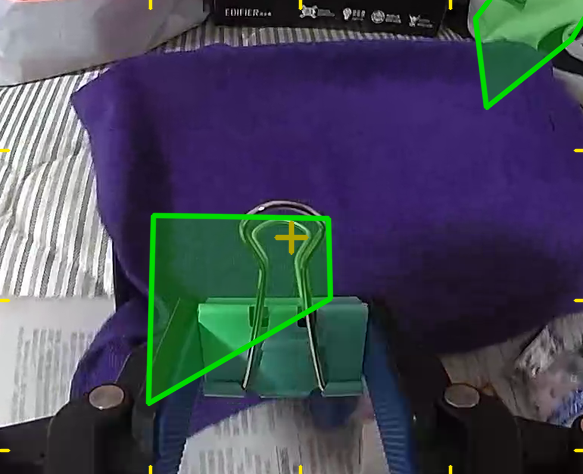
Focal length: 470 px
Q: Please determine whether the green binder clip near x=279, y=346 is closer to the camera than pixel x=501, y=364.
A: Yes
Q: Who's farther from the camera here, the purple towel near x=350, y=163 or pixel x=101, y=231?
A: purple towel near x=350, y=163
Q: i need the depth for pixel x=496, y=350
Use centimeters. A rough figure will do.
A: 23
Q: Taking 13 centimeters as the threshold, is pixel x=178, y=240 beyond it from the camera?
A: Yes
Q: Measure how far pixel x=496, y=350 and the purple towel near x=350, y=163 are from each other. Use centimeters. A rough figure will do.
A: 14
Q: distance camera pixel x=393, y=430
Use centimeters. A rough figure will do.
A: 8
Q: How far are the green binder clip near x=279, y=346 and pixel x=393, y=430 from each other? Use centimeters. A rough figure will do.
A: 4
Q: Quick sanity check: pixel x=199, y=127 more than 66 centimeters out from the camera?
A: No
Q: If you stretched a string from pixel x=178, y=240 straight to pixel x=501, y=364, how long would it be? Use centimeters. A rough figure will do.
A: 18
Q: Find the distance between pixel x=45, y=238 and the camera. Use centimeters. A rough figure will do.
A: 24
